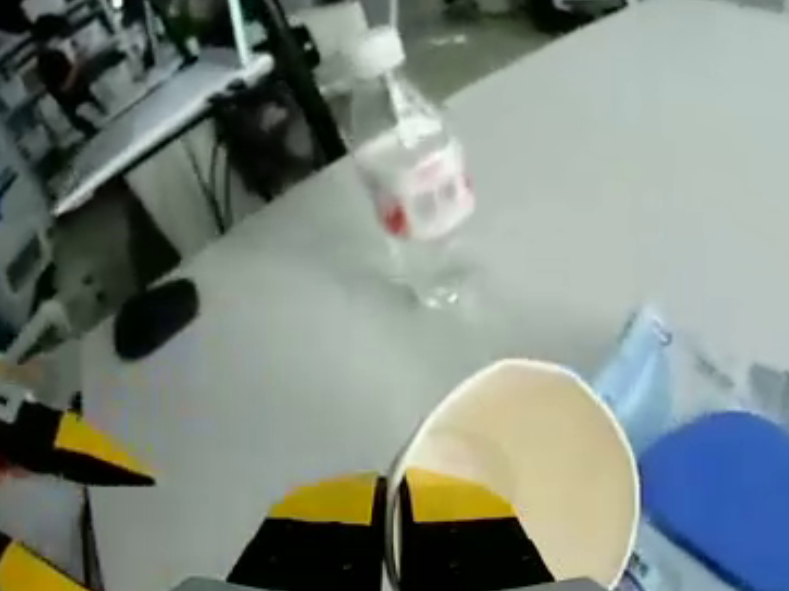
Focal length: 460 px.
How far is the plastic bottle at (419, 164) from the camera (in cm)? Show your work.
True size: about 5.4 cm
Edge pixels: (366, 184), (462, 148)
Apparent size = sqrt((462 - 366)^2 + (184 - 148)^2) = 103 px
Depth = focal length * true size / apparent size = 460 * 5.4 / 103 = 24.1 cm
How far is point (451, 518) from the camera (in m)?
0.080
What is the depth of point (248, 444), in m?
0.265
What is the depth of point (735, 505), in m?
0.130
